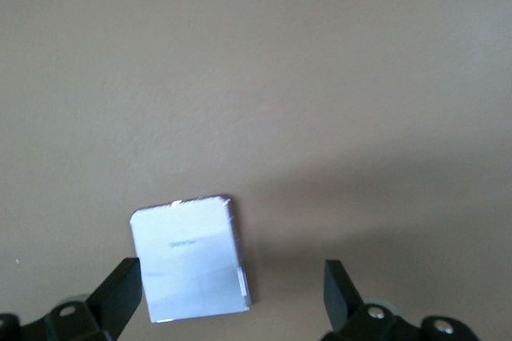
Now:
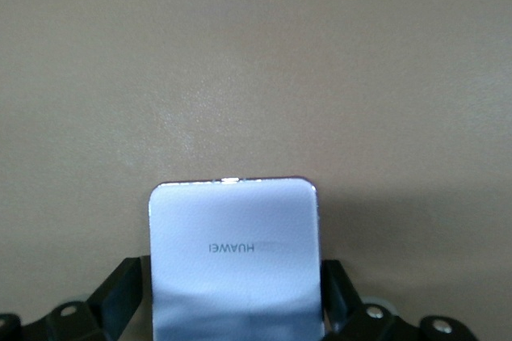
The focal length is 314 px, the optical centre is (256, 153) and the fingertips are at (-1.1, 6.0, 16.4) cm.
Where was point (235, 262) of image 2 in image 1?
[185, 251]
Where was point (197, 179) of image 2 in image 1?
[157, 204]
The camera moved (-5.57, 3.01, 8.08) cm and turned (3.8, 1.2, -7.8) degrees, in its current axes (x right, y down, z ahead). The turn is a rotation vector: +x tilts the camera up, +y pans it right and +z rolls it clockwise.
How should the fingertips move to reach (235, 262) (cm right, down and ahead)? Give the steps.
Same point in image 1: (185, 251)
Lens distortion: small
Without the rotation = (185, 251) rotated by (-3.8, -1.2, 7.8) degrees = (162, 264)
Disparity in x = 162 - 235 = -73 px
Pixels from centre = 162 - 256 = -94 px
Depth = (focal length * move right - pixels from centre * move ahead) / disparity = (314 * (-5.57) - (-94) * 8.08) / (-73) = (-1748.98 - (-759.52)) / (-73) = -989.46 / (-73) = 13.6 cm
Right of the camera = (x - centre x) * depth / focal length = (235 - 256) * 13.6 / 314 = -0.9 cm
Down from the camera = (y - centre y) * depth / focal length = (262 - 153) * 13.6 / 314 = 4.7 cm
Offset = (right, down, depth) - fingertips = (-0.9, 4.7, 13.6) - (-1.1, 6.0, 16.4) = (0.2, -1.3, -2.8) cm
If I closed now, would that point be between the fingertips? maybe
